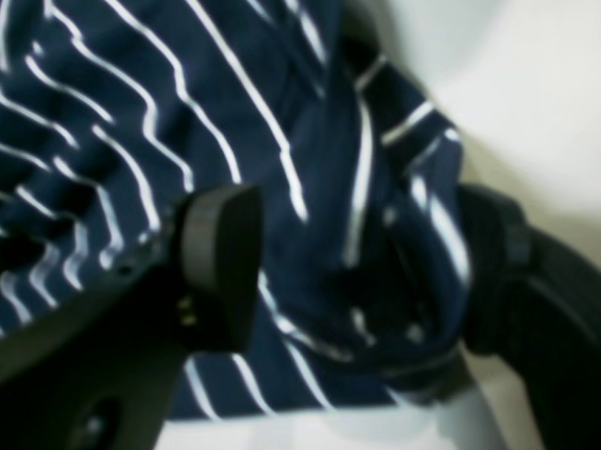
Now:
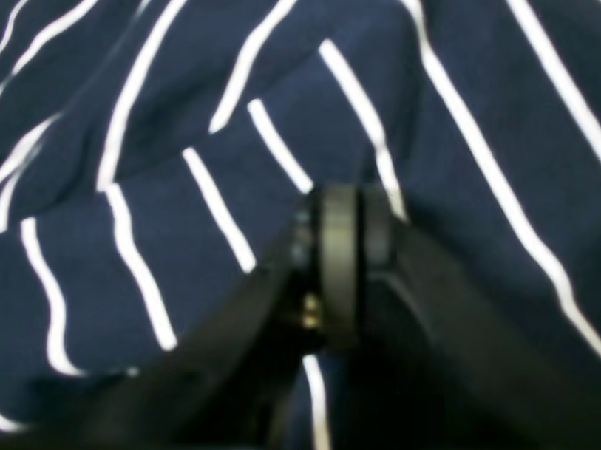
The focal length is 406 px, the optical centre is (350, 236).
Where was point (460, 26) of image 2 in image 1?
out of view
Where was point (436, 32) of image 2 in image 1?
out of view
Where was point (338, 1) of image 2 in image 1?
out of view
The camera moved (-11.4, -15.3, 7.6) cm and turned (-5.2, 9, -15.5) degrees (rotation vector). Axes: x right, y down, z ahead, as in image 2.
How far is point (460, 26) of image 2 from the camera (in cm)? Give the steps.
In image 1: out of view, so can't triangulate
Estimated depth ≈ 12.0 cm
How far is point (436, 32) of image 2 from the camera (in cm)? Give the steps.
In image 1: out of view, so can't triangulate
Estimated depth ≈ 12.1 cm
